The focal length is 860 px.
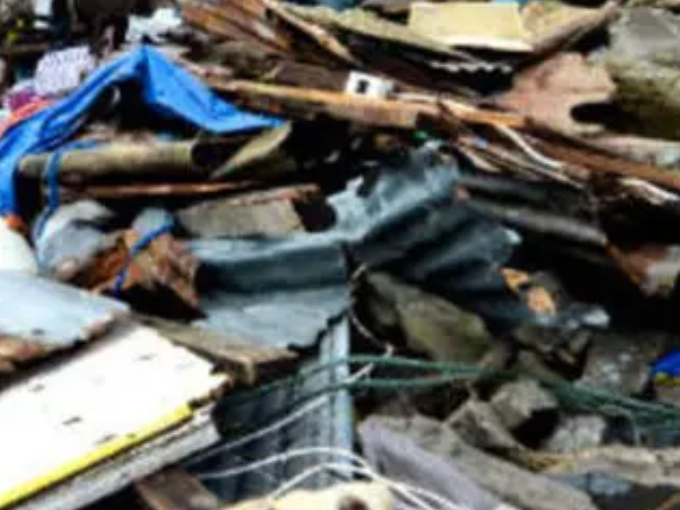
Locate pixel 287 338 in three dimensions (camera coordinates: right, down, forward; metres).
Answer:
(-0.26, 0.40, 4.16)

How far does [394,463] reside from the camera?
365 cm

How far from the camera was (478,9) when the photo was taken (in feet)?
27.6

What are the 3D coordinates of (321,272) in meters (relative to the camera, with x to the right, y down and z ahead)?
(-0.11, 0.09, 4.80)

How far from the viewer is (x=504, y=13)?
328 inches

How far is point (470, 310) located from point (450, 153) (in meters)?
1.04

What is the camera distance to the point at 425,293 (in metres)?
5.10

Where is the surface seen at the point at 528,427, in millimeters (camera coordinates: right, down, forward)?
(921, 866, 4646)

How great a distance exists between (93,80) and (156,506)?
3.83 meters

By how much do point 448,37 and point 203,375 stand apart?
17.4 feet

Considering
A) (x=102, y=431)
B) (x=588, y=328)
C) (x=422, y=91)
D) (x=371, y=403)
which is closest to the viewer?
(x=102, y=431)

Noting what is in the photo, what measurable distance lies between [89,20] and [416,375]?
12773 mm

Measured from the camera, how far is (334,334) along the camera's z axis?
14.9ft

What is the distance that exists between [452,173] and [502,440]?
1.43m

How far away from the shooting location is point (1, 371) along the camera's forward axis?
325 cm

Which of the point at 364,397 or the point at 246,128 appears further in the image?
the point at 246,128

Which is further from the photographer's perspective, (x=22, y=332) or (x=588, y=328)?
(x=588, y=328)

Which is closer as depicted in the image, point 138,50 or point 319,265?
point 319,265

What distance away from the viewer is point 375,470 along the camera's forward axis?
11.9 ft

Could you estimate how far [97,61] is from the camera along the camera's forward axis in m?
10.4

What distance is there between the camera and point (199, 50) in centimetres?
694

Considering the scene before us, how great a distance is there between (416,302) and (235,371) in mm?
1765

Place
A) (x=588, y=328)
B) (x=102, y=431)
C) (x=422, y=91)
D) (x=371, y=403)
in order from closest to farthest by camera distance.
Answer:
(x=102, y=431) → (x=371, y=403) → (x=588, y=328) → (x=422, y=91)
